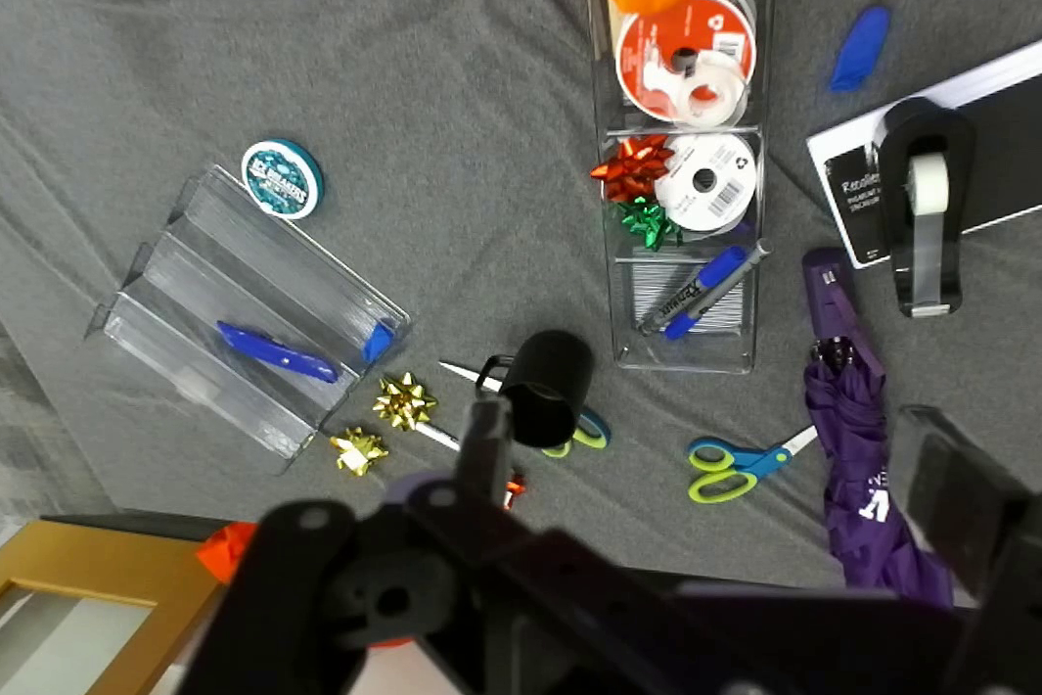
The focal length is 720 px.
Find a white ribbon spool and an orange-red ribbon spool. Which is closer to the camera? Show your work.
White ribbon spool: pixel (722, 168), depth ~ 58.3 cm
Orange-red ribbon spool: pixel (645, 56), depth ~ 51.8 cm
Compare the depths: 51.8 < 58.3
Answer: orange-red ribbon spool
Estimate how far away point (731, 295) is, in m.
0.67
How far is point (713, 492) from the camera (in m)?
0.83
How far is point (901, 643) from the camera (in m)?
0.09
